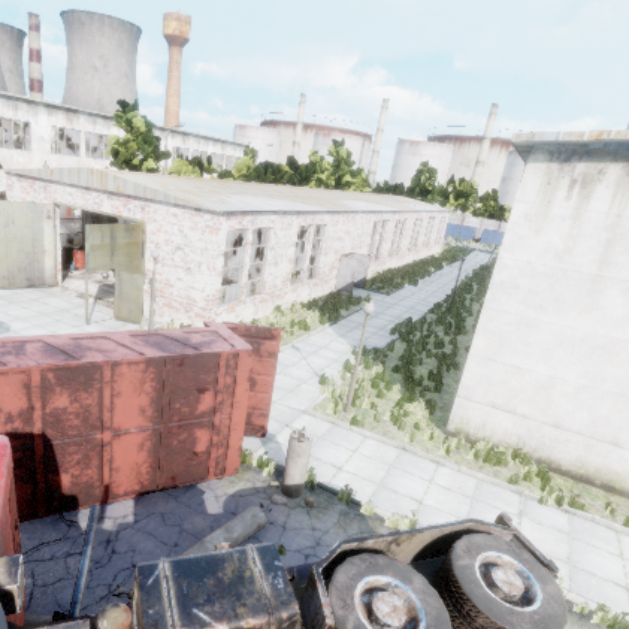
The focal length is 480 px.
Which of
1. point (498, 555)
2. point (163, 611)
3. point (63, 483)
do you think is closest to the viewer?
point (163, 611)

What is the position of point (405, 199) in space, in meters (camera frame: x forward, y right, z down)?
(56.80, 9.95, -12.80)

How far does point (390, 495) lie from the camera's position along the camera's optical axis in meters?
11.0

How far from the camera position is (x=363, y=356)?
1989 cm

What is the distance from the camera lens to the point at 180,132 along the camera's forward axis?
6273cm

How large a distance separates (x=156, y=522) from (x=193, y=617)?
18.0 ft

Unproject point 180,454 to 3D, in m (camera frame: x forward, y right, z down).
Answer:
(9.56, -2.84, 2.95)

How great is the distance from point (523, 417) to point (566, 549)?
12.6 ft

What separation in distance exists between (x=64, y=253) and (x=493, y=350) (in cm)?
2309

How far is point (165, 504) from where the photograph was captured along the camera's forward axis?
9239mm

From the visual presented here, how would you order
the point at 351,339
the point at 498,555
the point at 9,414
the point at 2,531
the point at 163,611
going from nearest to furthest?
the point at 163,611 → the point at 2,531 → the point at 498,555 → the point at 9,414 → the point at 351,339

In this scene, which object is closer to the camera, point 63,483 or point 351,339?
point 63,483

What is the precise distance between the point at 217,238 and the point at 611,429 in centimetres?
1368

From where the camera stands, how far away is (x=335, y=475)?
1135 centimetres

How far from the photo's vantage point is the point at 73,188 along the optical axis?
20.5m

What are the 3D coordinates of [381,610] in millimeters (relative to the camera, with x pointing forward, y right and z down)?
(4635, 656, 2952)

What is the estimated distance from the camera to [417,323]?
25278mm

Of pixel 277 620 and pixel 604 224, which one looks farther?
pixel 604 224

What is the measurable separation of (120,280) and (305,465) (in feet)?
40.3

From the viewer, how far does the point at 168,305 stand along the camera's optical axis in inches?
769

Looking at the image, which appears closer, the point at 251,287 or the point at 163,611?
the point at 163,611

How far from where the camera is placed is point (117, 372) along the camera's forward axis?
824 cm

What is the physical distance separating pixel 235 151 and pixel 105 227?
201ft
